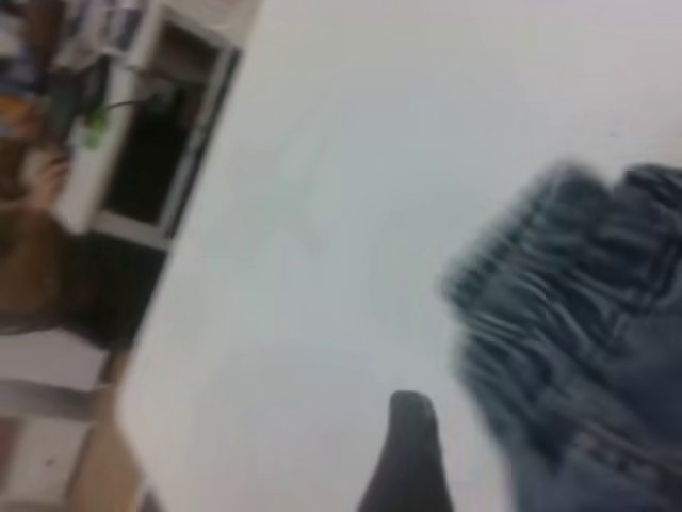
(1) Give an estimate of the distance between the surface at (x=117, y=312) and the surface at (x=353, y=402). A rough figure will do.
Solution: 1.3 m.
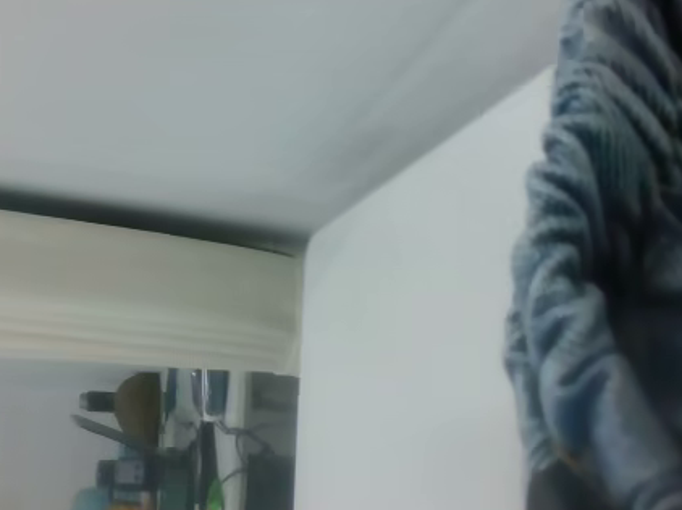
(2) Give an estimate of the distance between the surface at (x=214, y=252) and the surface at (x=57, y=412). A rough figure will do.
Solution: 1.9 m.
